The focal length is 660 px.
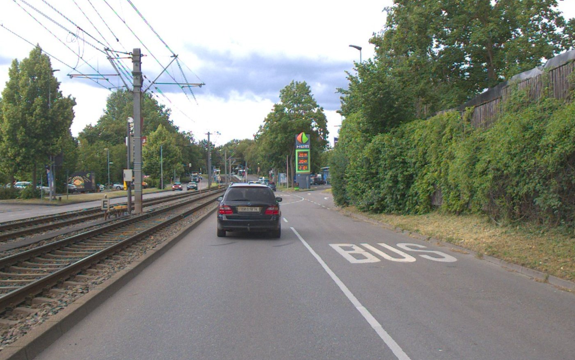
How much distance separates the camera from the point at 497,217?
654 inches

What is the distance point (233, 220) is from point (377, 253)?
4.34 meters

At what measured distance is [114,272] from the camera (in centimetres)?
1028

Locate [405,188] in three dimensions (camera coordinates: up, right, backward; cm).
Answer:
(-33, 453, -2554)

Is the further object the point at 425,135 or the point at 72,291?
the point at 425,135

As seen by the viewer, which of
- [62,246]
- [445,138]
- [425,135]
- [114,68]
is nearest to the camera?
[62,246]

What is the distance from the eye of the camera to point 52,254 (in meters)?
13.8

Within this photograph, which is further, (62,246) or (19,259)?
(62,246)

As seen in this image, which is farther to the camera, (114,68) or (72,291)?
(114,68)

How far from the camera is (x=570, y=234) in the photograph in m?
12.9

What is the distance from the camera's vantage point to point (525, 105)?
15469 millimetres

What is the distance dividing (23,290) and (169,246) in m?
5.59

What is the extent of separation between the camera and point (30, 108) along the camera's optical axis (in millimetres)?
52817

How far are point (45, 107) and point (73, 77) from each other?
24956mm

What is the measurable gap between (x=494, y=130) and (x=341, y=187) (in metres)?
20.6

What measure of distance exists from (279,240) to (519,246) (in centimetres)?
666

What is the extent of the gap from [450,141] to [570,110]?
9.22 meters

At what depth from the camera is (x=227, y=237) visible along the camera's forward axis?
1847 cm

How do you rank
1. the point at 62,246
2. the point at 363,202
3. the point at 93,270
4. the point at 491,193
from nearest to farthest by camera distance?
the point at 93,270, the point at 62,246, the point at 491,193, the point at 363,202

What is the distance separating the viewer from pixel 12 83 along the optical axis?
52.1m

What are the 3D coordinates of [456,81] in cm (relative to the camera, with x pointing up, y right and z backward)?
(413, 744, -2937)

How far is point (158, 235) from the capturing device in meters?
18.0

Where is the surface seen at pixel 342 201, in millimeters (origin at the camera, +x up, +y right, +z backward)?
(-1124, 3036, -36614)
